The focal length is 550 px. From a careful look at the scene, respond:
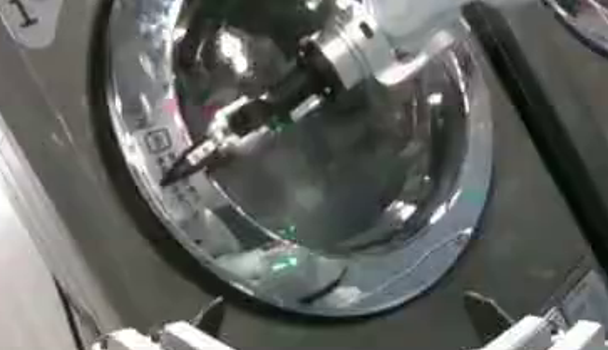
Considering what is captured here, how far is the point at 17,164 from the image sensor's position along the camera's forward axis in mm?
596

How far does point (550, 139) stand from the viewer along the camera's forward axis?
2.882ft

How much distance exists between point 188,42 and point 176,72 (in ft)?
0.184

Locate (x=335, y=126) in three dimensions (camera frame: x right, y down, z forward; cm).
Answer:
(4.3, -6.4, 72.7)

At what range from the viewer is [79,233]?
560 mm

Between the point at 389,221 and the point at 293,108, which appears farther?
the point at 389,221

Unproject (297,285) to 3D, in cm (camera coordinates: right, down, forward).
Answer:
(-0.6, 12.3, 61.8)

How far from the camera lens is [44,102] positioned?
568mm

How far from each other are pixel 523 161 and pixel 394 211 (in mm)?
247

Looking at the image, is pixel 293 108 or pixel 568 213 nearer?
pixel 293 108

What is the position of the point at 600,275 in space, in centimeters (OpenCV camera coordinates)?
(46.3, 15.7, 84.5)

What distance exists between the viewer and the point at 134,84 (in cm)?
57.3

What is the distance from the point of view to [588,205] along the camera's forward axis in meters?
0.881

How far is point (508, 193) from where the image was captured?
2.637ft

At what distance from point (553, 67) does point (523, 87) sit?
2.40 inches

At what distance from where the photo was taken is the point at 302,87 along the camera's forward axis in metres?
0.514

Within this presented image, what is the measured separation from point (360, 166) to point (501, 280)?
10.06 inches

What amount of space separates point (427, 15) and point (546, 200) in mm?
483

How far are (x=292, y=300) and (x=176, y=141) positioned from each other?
0.699 ft

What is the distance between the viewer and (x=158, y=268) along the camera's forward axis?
1.899 ft
